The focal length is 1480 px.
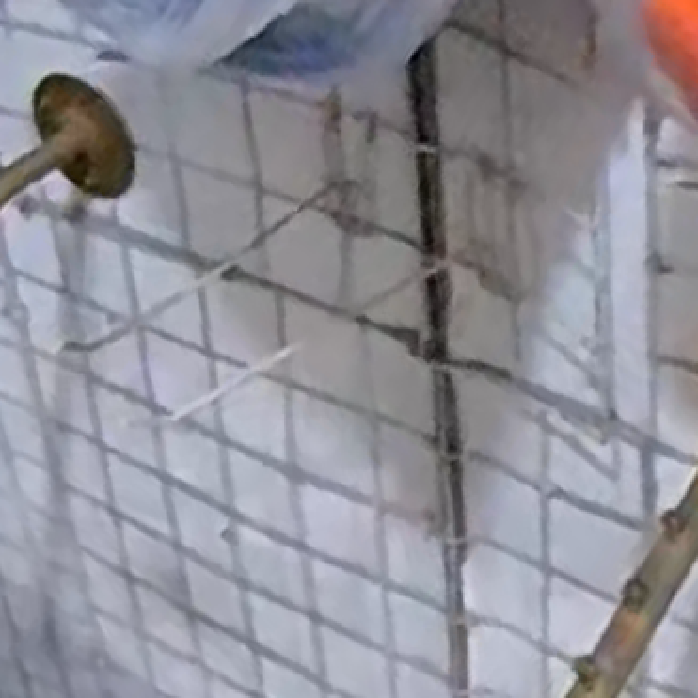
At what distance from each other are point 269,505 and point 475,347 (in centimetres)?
24.0

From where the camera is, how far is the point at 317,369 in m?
0.807

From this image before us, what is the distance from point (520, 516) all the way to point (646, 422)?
0.116m

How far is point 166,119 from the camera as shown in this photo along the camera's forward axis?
2.550ft

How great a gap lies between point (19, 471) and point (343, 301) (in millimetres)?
418

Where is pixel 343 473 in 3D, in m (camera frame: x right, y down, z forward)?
(-0.003, 0.068, 0.829)

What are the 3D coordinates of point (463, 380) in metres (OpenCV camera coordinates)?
(0.057, 0.016, 0.734)

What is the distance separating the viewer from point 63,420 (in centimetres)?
102.5

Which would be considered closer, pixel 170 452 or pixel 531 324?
pixel 531 324

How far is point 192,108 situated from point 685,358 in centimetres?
28.5

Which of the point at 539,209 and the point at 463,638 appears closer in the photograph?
the point at 539,209

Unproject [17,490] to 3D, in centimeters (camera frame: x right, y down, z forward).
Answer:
(-24.3, 10.3, 110.1)

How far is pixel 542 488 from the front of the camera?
2.449 ft

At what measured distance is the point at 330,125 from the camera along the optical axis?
27.20 inches

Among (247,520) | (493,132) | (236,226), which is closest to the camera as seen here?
(493,132)

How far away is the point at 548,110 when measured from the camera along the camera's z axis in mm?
606

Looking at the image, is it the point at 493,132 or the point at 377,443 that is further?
the point at 377,443

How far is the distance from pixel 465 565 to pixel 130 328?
0.807 feet

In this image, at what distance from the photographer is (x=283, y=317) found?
2.632 feet

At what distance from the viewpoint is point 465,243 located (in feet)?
2.187

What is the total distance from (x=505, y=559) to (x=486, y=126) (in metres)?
0.276

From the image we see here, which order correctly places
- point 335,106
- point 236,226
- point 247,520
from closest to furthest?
point 335,106, point 236,226, point 247,520

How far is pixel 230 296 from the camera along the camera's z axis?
0.820 metres
